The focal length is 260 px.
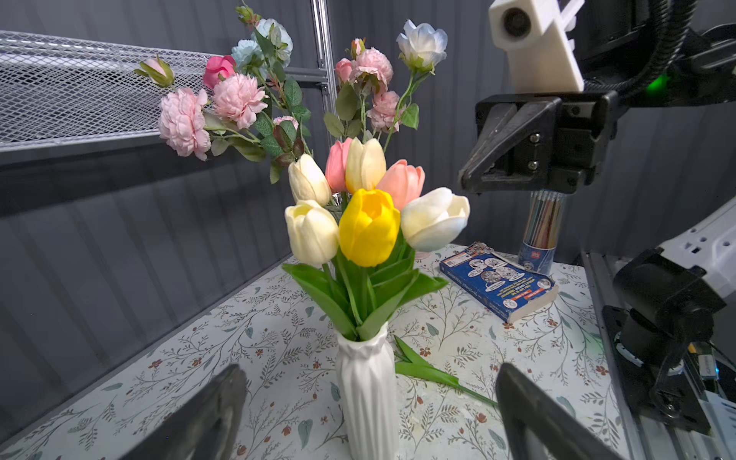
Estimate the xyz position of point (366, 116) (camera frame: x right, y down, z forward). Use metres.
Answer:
(-0.003, -0.204, 0.498)

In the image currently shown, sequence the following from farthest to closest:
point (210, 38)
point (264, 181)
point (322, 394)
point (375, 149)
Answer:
point (264, 181)
point (210, 38)
point (322, 394)
point (375, 149)

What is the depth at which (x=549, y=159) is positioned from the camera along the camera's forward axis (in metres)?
0.20

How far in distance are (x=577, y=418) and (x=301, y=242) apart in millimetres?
406

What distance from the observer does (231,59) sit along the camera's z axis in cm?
40.5

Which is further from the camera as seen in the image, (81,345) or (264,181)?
(264,181)

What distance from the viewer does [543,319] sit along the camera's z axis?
466 millimetres

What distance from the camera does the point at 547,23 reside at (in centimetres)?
16.3

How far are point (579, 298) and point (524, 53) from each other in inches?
19.56

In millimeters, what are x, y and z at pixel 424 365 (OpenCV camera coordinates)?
(84, 190, 385)

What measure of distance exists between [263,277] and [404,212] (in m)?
0.59

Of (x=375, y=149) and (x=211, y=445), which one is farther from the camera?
(x=375, y=149)

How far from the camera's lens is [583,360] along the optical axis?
1.282 feet

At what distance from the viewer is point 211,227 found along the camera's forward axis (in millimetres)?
586

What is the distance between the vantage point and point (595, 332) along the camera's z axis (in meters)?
0.43

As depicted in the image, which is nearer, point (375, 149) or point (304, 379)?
point (375, 149)

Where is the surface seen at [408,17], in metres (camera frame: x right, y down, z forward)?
(0.100, -0.496, 0.645)

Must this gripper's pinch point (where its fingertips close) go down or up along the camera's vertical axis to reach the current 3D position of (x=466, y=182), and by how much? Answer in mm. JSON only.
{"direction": "up", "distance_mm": 83}

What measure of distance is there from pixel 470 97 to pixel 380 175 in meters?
0.57

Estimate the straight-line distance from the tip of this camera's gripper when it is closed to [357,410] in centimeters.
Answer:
19.6

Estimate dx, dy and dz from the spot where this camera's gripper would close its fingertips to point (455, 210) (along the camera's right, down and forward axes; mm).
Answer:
(51, -61, 54)

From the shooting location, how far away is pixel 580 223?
24.46 inches

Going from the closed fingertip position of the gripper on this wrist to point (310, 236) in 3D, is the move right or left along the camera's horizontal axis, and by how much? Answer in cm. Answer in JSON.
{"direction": "left", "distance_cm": 3.6}

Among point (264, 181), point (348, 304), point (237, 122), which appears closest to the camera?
point (348, 304)

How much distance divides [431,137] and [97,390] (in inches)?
33.02

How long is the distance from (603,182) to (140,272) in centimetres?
96.9

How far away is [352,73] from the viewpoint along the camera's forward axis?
1.462 feet
